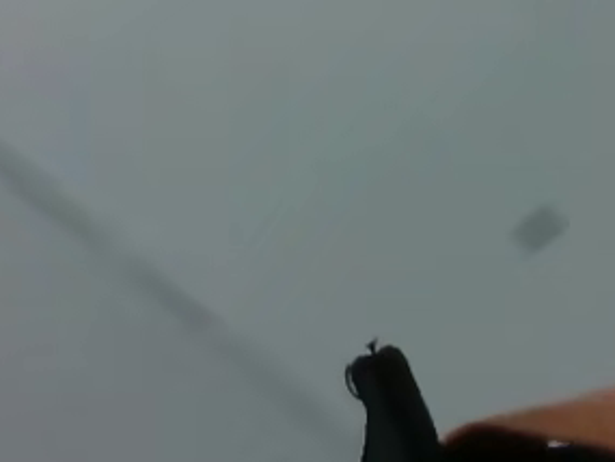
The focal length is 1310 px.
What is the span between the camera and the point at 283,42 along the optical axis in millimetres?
828

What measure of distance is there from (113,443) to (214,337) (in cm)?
11.3

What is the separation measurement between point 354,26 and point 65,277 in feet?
0.82

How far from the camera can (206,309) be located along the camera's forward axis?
863 millimetres

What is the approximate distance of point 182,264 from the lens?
862 millimetres

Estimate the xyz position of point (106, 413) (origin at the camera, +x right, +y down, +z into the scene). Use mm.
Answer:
(-122, 111, 802)

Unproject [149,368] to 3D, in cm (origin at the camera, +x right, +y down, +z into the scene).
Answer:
(-10.1, 8.8, 84.2)

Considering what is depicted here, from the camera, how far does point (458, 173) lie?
816 mm

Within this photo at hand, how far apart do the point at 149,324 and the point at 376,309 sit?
0.492 feet

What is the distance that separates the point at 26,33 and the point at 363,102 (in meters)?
0.23

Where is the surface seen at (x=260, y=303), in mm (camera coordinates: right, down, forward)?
(-31, 47, 855)

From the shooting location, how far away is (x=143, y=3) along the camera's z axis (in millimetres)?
842

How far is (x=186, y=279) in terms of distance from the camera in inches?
34.01

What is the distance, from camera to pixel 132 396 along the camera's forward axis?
82.3 centimetres

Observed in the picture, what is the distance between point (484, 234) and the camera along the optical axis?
0.82 meters

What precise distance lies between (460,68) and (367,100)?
2.37 inches

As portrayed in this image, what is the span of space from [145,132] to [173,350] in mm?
144

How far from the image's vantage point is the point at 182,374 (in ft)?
2.78
